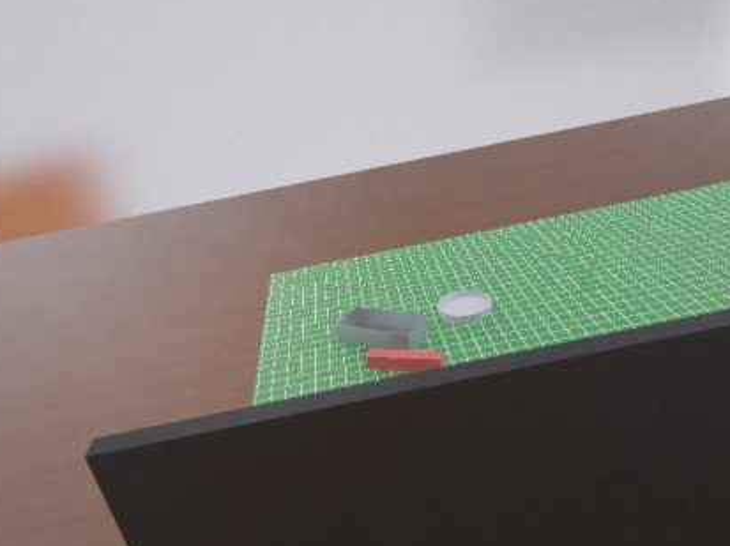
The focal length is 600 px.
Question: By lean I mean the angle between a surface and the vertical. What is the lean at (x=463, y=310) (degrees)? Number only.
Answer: 85

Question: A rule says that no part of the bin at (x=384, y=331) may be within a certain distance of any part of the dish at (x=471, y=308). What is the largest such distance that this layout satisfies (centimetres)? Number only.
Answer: 4

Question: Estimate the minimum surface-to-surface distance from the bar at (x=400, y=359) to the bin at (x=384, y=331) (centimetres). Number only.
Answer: 3

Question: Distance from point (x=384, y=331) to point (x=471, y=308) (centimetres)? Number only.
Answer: 16

